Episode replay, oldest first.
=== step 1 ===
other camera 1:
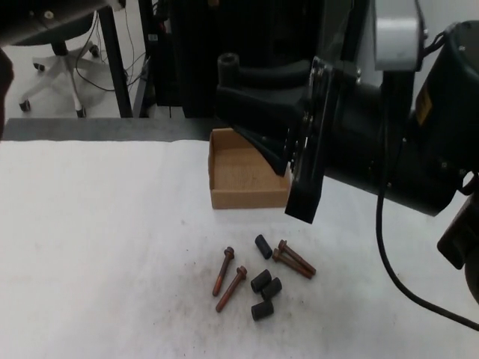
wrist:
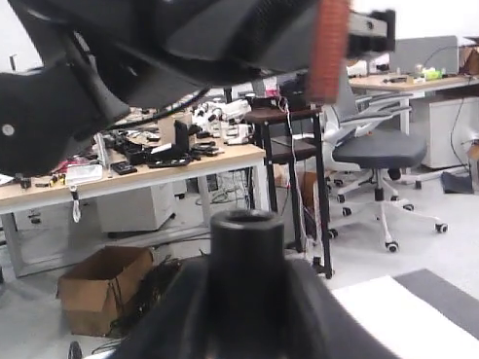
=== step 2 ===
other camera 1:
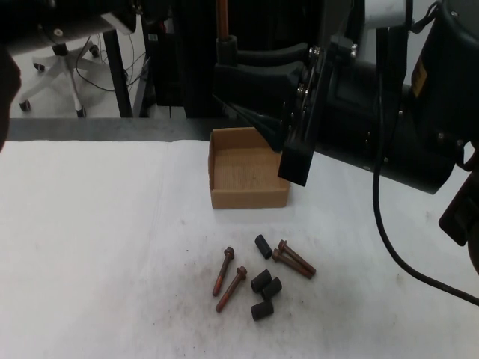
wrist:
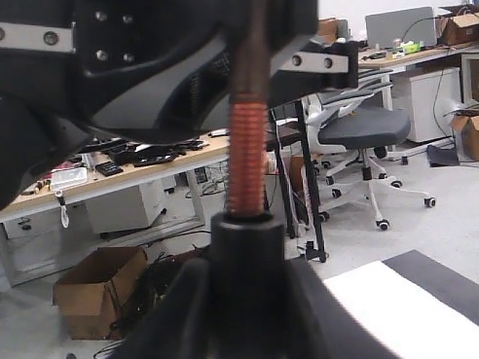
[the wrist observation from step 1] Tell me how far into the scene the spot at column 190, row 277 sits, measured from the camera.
~0.10 m
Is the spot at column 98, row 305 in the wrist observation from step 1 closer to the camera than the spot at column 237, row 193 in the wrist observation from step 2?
no
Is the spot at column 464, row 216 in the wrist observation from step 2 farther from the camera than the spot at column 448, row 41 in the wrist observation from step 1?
no
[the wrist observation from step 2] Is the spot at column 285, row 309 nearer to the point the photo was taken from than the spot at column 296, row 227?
yes
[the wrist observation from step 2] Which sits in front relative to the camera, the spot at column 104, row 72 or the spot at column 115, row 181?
the spot at column 104, row 72
